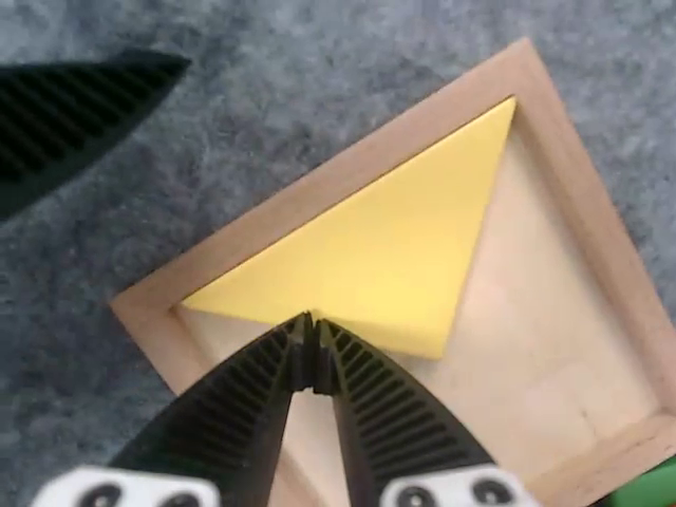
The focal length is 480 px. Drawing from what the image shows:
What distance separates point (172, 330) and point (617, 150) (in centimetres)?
13.0

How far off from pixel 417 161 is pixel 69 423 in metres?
0.12

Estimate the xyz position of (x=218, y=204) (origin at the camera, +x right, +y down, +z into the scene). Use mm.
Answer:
(-31, -12, 130)

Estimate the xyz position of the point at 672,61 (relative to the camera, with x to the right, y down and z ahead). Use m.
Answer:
(0.092, -0.051, 0.130)

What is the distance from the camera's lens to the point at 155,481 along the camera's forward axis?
0.07 meters

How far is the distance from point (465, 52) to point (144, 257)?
10.0 cm

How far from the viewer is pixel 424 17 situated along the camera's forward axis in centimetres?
12.3

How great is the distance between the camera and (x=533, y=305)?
136 mm

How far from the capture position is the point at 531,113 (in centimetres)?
11.8

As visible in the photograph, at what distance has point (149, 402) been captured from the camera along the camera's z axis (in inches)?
5.39

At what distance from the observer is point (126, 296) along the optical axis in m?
0.12

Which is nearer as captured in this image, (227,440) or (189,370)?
(227,440)

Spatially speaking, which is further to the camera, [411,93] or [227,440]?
[411,93]

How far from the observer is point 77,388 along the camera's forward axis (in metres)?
0.14

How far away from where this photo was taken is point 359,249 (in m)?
0.12

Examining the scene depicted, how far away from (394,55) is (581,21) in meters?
0.05

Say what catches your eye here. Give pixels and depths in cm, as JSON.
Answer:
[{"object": "square wooden tray", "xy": [316, 199], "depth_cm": 12.0}]
